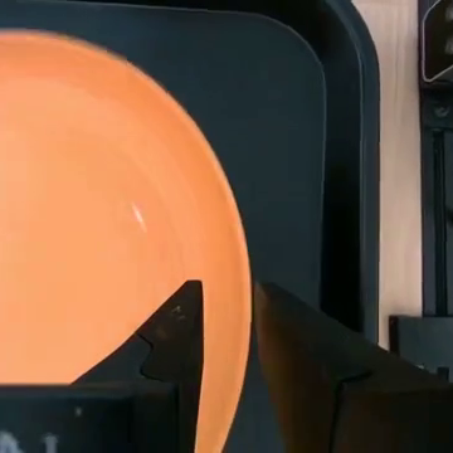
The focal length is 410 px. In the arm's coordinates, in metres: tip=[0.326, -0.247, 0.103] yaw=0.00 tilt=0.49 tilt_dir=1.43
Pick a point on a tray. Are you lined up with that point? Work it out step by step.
Tray: at (264, 63)
Spot straight below the gripper: (198, 295)
Offset right in the image ≈ 0.038 m
Offset up in the image ≈ 0.127 m
Image right, in the arm's axes = (cos(yaw), sin(yaw)) = (cos(0.00), sin(0.00)) = (1.000, 0.000)
Image up, in the arm's axes = (-sin(yaw), cos(yaw)) = (0.000, 1.000)
Move = offset right × image right + offset up × image up = 0.038 × (1.000, 0.000) + 0.127 × (0.000, 1.000) = (0.038, 0.127) m
Goal = tip + move = (0.326, -0.247) + (0.038, 0.127) = (0.364, -0.120) m
Distance to move = √(0.038² + 0.127²) = 0.133 m
Lined up (within 0.02 m)? 0.133 ≥ 0.02, so no
